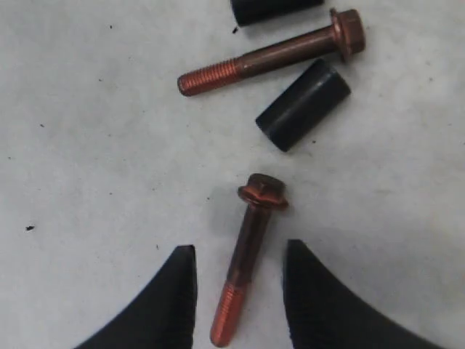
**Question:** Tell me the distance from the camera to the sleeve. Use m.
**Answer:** approximately 0.129 meters

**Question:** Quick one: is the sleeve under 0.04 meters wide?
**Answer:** yes

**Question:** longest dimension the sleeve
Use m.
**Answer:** approximately 0.033 meters

